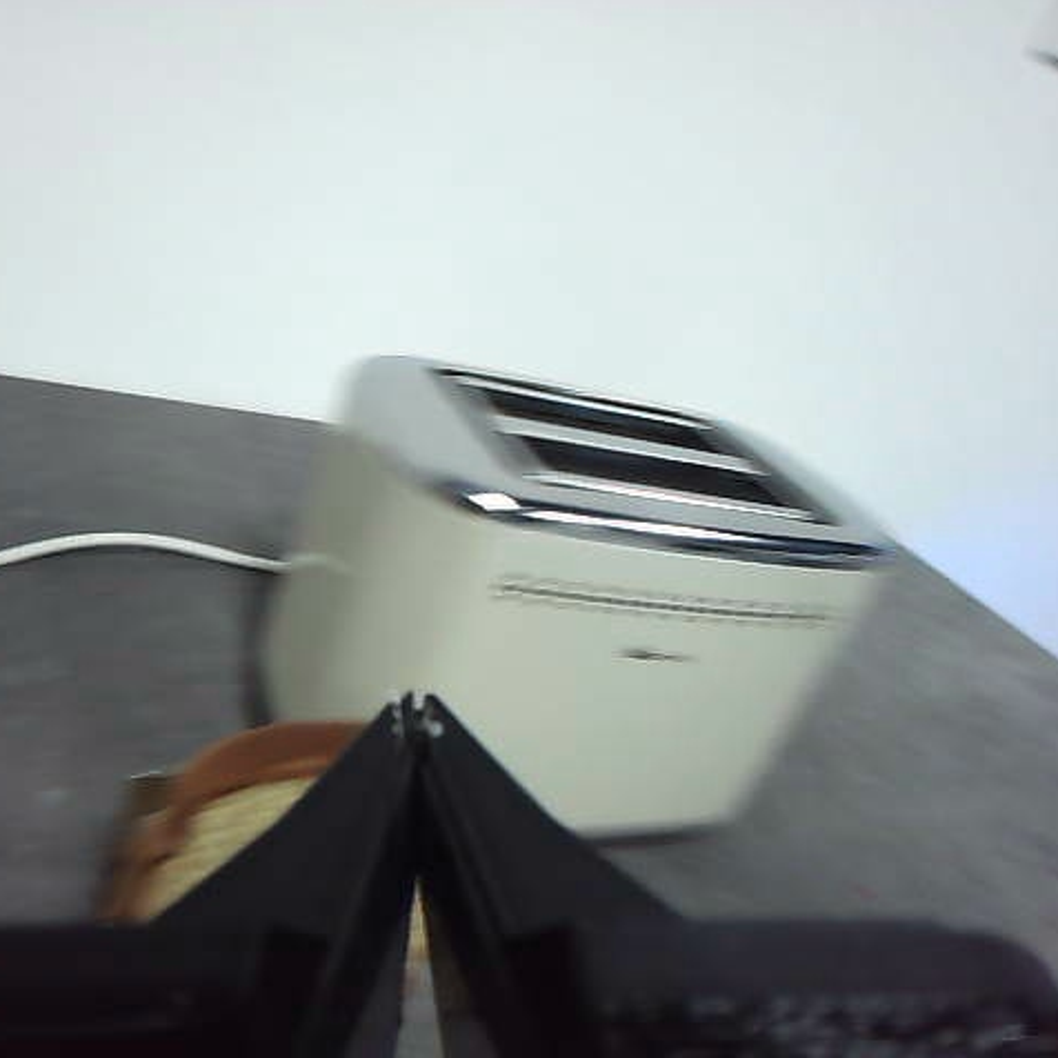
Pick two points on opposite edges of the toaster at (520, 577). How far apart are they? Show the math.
Actual size ≈ 24.1 cm
Opposite edges: (310, 500), (814, 687)
Apparent size = √((814 − 310)² + (687 − 500)²) = 538 px
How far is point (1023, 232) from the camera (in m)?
0.97
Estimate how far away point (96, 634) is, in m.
0.51
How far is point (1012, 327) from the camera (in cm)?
102.0
